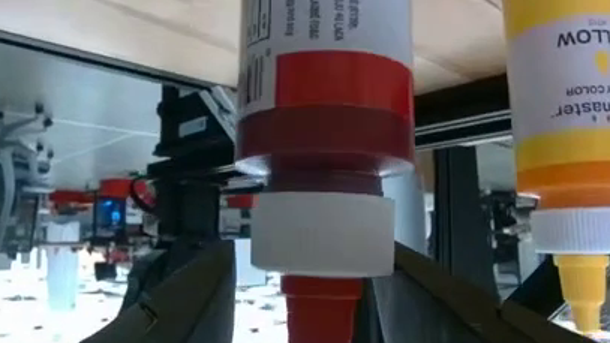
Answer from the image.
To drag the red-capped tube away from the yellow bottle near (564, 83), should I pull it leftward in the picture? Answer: yes
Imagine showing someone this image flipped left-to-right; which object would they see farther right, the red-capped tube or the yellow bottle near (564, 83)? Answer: the red-capped tube
